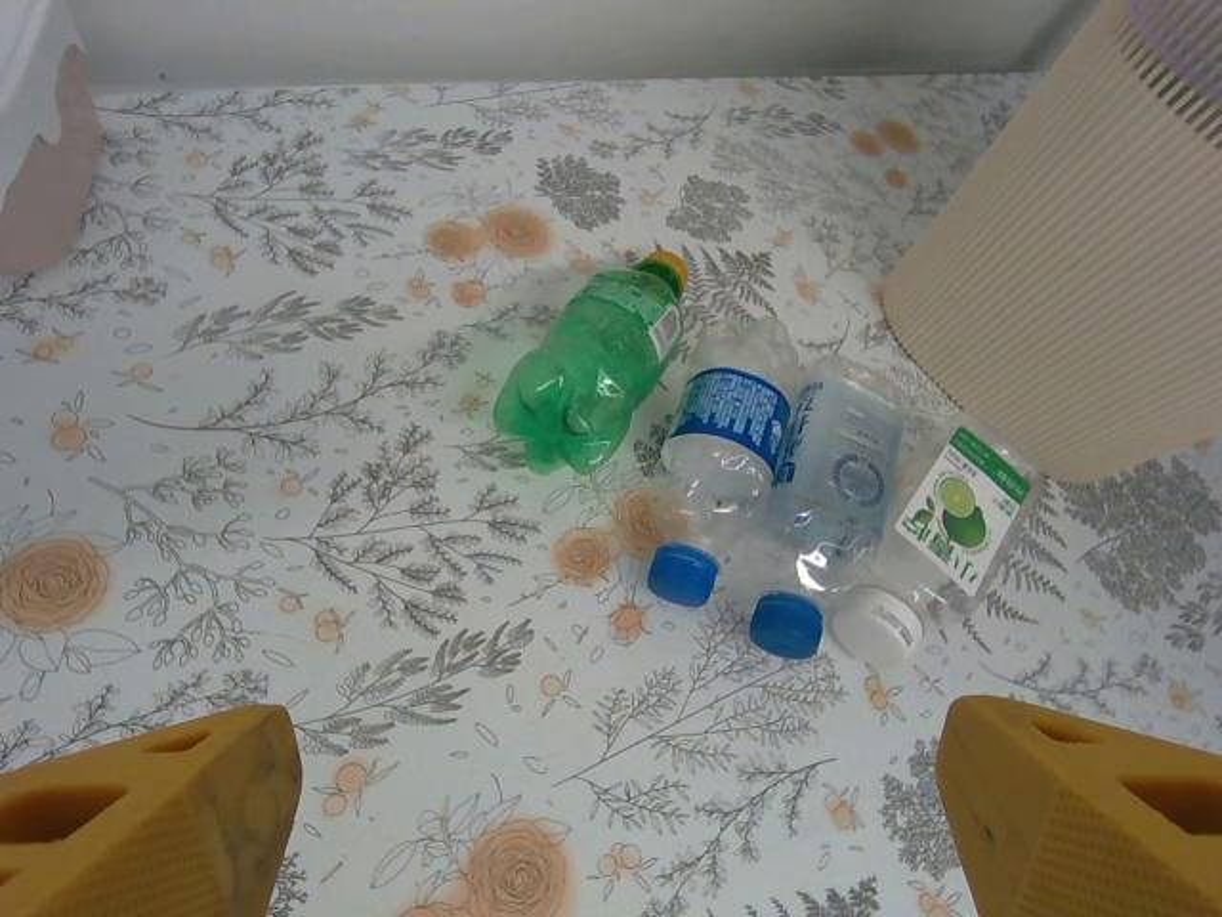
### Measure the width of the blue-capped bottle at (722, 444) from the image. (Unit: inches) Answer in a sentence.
The estimated width of the blue-capped bottle at (722, 444) is 2.1in.

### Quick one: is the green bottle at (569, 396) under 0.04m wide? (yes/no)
No

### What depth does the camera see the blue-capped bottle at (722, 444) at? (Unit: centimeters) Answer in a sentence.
The blue-capped bottle at (722, 444) lies at roughly 35.8cm from the camera.

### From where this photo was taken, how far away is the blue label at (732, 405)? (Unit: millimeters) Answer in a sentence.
The range from the camera to the blue label at (732, 405) is 367mm.

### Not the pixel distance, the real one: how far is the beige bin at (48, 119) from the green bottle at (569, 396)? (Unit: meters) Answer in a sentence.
A string stretched from the beige bin at (48, 119) to the green bottle at (569, 396) would measure 0.253m.

